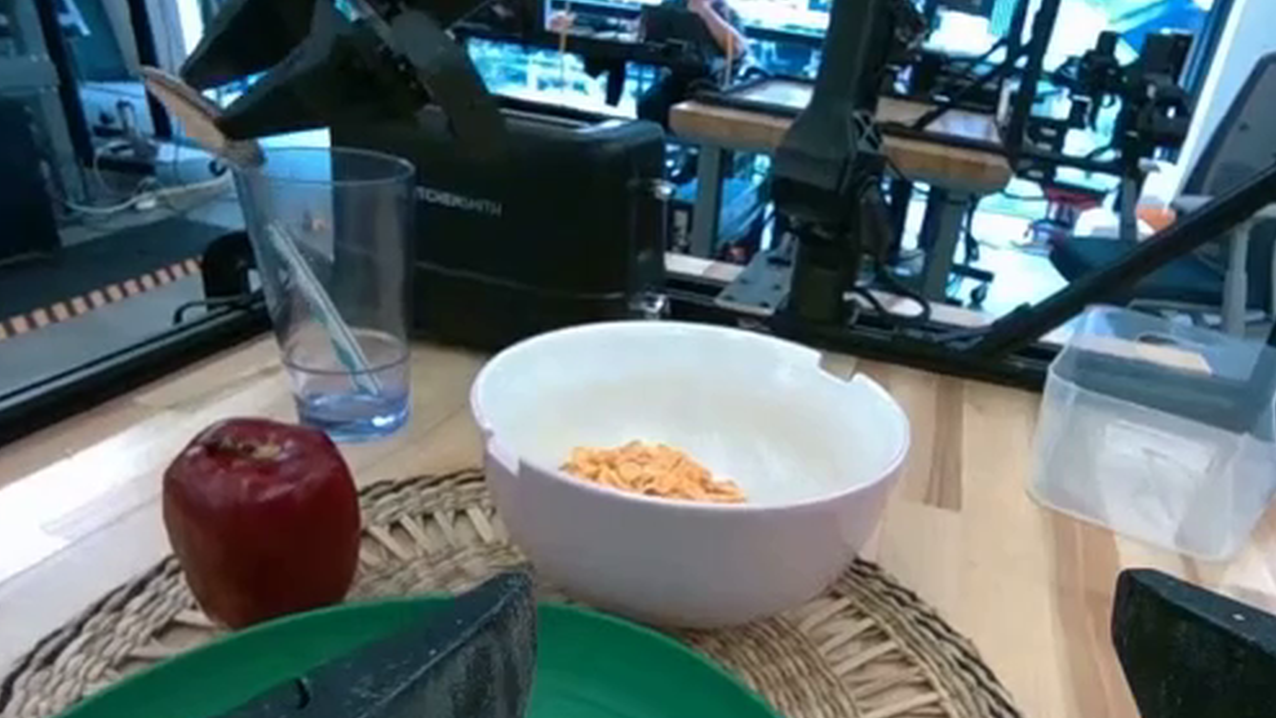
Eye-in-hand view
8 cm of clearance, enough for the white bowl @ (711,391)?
no
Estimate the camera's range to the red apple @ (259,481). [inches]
11.6 in
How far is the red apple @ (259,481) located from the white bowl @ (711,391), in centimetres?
21.6 cm
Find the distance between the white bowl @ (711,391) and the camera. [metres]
0.439 m
